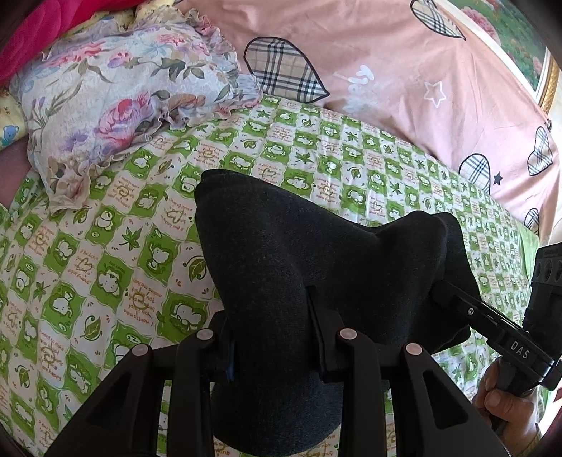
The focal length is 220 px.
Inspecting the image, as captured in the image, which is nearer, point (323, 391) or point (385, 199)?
point (323, 391)

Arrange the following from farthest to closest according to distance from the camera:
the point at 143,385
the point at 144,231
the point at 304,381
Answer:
the point at 144,231, the point at 304,381, the point at 143,385

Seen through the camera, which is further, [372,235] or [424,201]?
[424,201]

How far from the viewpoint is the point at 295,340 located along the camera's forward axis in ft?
0.276

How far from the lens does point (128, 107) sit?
209 millimetres

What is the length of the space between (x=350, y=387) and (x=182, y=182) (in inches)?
9.61

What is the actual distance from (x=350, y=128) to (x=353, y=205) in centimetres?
18.0

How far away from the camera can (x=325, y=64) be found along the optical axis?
1.055 feet

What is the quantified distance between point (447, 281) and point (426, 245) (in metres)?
0.041

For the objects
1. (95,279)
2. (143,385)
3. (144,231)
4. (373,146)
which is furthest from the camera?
(373,146)

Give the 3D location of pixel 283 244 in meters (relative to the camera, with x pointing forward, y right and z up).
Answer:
(0.114, 0.001, -0.008)

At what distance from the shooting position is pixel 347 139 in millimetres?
355

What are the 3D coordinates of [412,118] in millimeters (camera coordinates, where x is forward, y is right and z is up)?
(362, 274, 230)

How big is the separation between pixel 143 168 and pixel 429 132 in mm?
532

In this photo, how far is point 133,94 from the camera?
0.206 m

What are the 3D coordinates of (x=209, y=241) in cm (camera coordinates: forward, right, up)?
(10.6, -3.6, -0.6)

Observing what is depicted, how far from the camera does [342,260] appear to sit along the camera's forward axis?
0.138m

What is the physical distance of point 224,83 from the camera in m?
0.335

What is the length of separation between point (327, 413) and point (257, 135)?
0.337m

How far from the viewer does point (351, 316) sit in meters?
0.122

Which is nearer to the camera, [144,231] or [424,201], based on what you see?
[144,231]

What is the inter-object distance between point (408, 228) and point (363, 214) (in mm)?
123

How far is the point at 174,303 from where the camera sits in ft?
0.536
